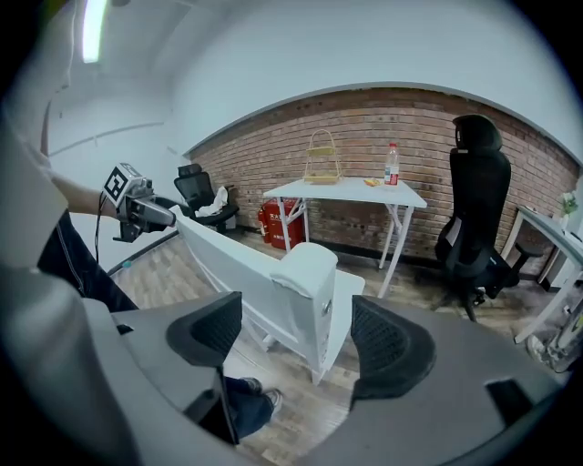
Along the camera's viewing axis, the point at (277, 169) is 134 cm out.
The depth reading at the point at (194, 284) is 117 cm.
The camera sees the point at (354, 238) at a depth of 125 cm.
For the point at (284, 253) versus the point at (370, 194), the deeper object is the point at (284, 253).
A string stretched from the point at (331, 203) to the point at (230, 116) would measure 140 cm.
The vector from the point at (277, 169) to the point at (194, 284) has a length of 144 cm.
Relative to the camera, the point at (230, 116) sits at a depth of 115 cm.
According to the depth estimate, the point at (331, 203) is 122 cm from the camera.
